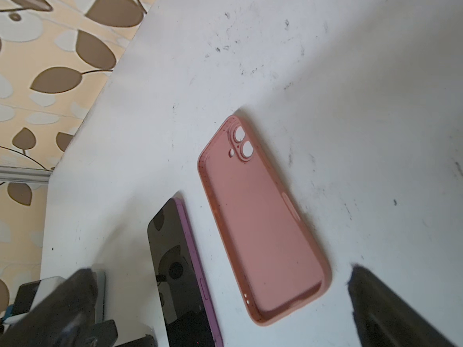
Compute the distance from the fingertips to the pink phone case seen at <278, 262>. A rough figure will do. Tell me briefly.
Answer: About 4 inches straight-line.
